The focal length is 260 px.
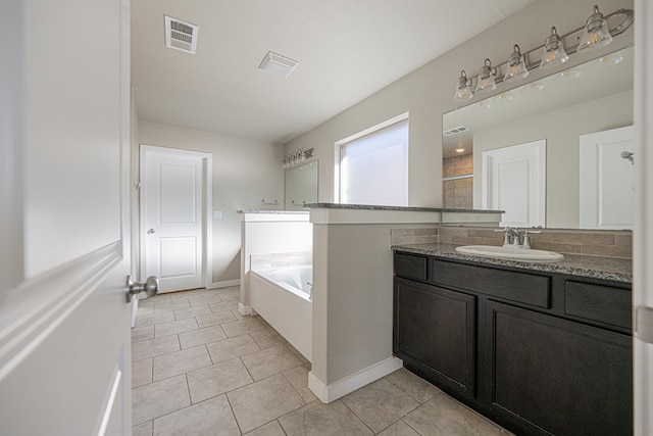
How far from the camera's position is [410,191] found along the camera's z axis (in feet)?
8.15

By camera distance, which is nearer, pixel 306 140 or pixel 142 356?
pixel 142 356

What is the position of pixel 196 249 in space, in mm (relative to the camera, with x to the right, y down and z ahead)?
(-1997, 486, 4043)

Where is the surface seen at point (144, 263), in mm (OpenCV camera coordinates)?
(-2473, 623, 3576)

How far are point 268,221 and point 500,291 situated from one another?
89.7 inches

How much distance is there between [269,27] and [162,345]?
8.75 feet

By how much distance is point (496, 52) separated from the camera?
72.2 inches

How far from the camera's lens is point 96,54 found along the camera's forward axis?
399 mm

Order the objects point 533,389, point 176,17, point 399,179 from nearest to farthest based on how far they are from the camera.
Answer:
point 533,389 < point 176,17 < point 399,179

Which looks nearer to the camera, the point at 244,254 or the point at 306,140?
the point at 244,254

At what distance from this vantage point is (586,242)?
147 cm

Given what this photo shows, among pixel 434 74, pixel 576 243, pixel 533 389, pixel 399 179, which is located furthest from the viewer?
pixel 399 179

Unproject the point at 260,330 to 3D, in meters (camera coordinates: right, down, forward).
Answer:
(-0.64, 1.08, 2.54)

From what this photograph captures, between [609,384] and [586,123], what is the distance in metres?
1.30

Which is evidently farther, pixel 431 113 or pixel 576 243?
pixel 431 113

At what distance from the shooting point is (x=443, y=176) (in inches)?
85.1

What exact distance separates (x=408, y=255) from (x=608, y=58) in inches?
59.1

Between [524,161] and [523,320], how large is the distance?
1034 millimetres

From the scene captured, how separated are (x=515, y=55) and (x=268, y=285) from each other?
8.28 ft

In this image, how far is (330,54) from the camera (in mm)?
2168

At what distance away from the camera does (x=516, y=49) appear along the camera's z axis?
5.50ft

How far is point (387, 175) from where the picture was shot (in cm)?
291

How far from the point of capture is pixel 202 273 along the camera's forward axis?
406 centimetres
